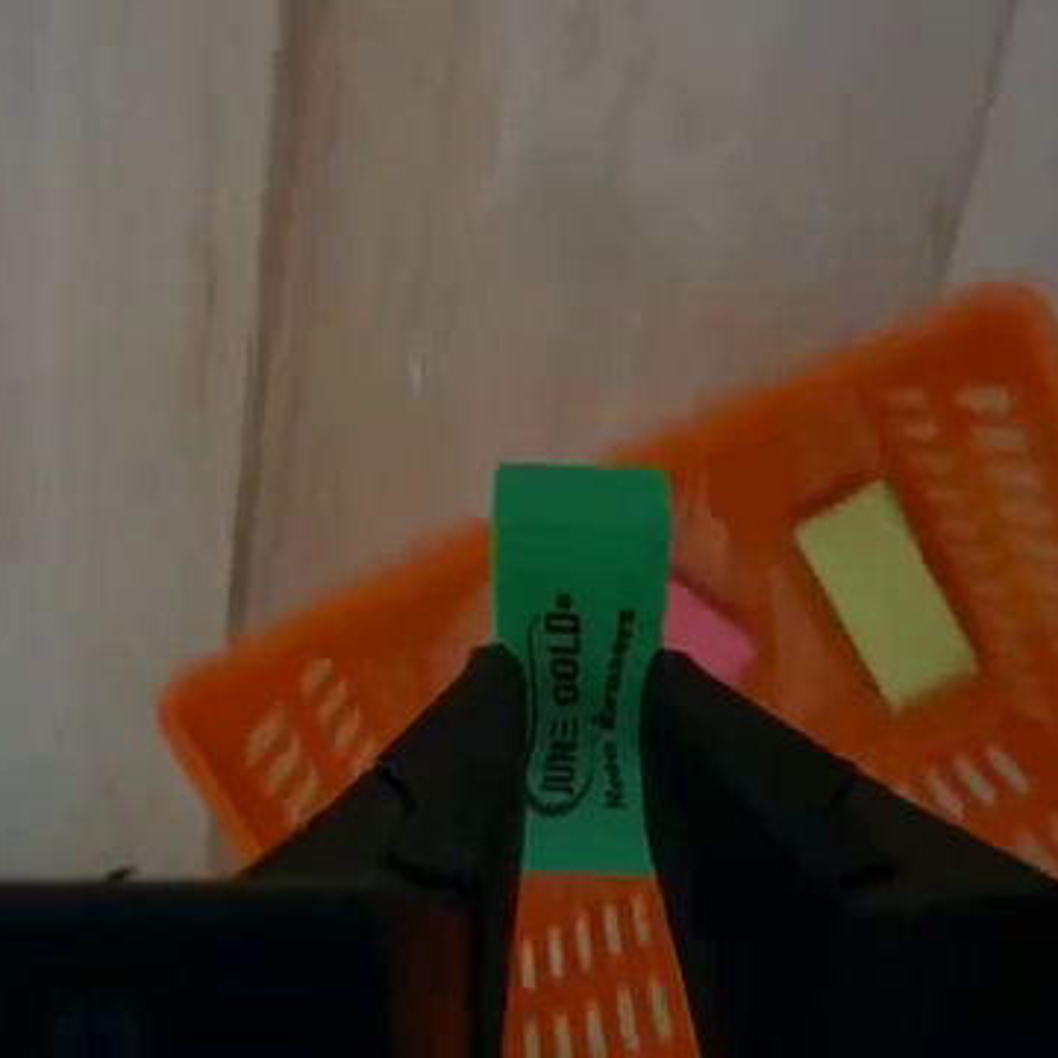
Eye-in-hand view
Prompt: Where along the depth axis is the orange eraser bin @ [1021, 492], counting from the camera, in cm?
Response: It's roughly 16.0 cm from the lens.

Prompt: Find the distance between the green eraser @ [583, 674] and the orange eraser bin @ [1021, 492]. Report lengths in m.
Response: The distance is about 0.099 m.

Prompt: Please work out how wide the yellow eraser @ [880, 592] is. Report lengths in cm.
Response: About 2.1 cm, judging by the image.

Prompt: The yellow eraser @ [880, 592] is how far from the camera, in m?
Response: It's about 0.197 m away.

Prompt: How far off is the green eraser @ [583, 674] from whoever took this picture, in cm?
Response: Its depth is about 10.4 cm.

